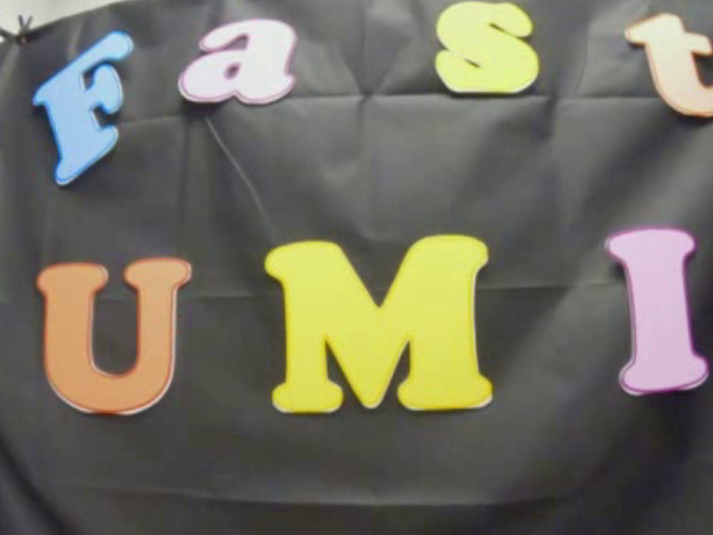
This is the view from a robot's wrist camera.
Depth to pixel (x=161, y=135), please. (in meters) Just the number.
0.979
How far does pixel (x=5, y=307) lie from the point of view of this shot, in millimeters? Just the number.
930
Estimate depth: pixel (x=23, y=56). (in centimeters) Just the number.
111.2
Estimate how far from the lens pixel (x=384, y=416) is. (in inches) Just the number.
31.1
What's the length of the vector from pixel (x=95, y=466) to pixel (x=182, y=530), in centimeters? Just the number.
21.5
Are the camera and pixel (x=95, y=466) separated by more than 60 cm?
Yes.
